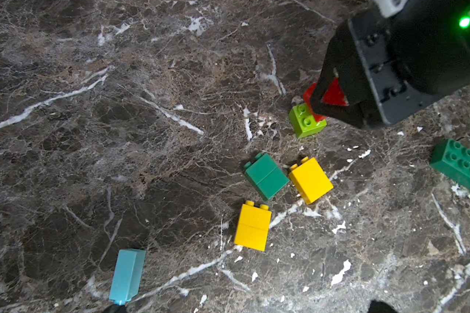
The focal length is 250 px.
Operator: Drawing a vertical line through the dark green brick at x=266, y=176, how many of the pale blue brick at x=126, y=276 and the dark green brick at x=266, y=176 lie strictly to its left in the picture: one or none? Format: JSON
Robot: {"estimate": "one"}
Operator: Which sideways direction, left or right, would bring the gripper nearer to the pale blue brick at x=126, y=276 as the camera sees it? Format: JSON
Robot: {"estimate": "left"}
